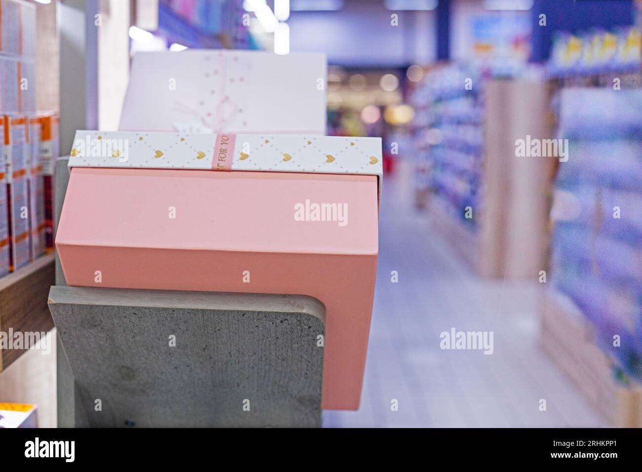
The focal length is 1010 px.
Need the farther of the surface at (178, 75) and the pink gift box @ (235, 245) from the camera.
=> The surface at (178, 75) is the more distant one.
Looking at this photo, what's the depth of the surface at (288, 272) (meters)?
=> 0.903m from the camera.
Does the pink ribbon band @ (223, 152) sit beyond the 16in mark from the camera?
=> Yes
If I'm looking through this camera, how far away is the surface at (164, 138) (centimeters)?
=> Estimated at 93.0cm.
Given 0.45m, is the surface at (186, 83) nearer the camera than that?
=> No
